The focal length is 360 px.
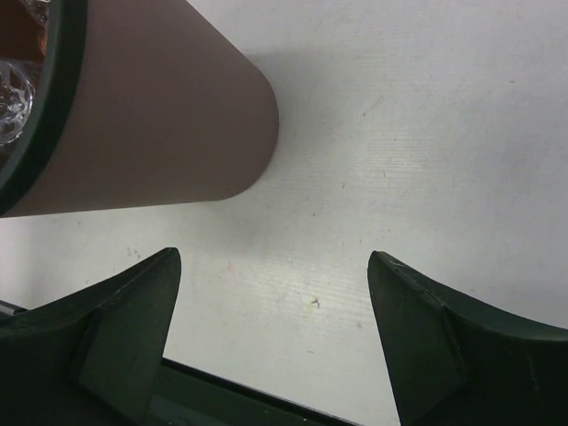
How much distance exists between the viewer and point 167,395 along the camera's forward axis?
42.6cm

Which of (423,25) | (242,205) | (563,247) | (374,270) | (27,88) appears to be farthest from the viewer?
(242,205)

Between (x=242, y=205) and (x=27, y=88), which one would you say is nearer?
(x=27, y=88)

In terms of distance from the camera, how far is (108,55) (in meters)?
0.160

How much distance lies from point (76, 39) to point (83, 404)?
0.135 meters

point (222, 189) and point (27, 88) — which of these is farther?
point (222, 189)

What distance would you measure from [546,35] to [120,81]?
0.309m

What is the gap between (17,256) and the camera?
1.762ft

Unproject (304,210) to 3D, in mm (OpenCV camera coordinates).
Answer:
(20, -3, 358)

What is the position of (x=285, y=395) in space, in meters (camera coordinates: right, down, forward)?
(0.002, 0.186, 0.368)

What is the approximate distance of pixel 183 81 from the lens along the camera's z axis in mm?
215

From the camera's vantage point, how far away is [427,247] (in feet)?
1.030

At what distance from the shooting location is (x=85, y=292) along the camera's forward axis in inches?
3.74

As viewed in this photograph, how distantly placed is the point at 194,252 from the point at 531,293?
0.322m

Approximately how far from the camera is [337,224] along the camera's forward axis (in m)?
0.345

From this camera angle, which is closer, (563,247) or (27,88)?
(27,88)

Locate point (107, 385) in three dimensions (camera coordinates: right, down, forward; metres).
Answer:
(-0.042, 0.041, 0.085)

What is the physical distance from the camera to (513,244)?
289 millimetres

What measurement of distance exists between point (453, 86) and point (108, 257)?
1.425ft

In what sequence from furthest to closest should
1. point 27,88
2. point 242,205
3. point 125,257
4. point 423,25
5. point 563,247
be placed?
1. point 125,257
2. point 242,205
3. point 423,25
4. point 563,247
5. point 27,88

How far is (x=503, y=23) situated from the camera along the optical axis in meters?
0.289

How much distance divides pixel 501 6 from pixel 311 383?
0.372 meters
